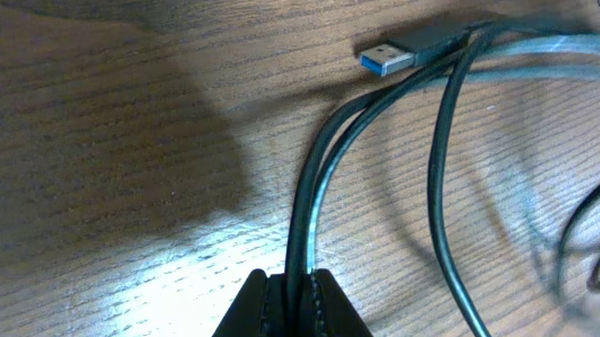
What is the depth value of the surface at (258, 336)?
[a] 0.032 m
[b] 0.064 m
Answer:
b
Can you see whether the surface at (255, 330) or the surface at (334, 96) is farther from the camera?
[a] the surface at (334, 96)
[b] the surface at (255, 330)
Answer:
a
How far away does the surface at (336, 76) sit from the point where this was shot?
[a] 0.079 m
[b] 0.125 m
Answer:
b
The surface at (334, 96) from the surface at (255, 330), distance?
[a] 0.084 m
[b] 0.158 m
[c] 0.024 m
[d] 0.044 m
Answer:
a
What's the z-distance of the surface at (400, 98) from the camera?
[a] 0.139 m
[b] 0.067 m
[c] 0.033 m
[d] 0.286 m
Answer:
a
